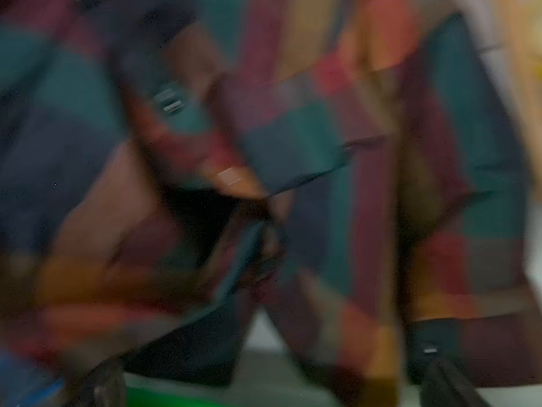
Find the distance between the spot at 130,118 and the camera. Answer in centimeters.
26.4 centimeters
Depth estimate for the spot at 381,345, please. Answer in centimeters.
31.1 centimeters
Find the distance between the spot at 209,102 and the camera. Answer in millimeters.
296 millimeters
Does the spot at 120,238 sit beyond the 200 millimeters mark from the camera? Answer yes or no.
yes
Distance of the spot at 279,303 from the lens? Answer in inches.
16.4 inches
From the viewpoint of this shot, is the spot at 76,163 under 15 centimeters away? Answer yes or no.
no
